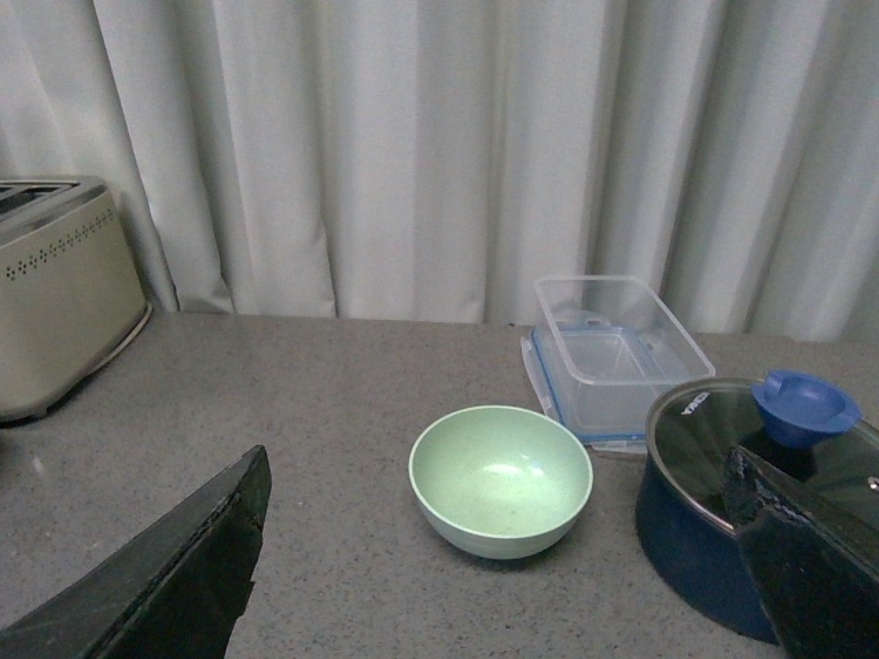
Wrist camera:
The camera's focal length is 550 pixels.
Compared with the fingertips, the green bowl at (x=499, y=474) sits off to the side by 4 cm to the right.
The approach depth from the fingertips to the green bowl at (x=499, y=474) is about 26 cm.
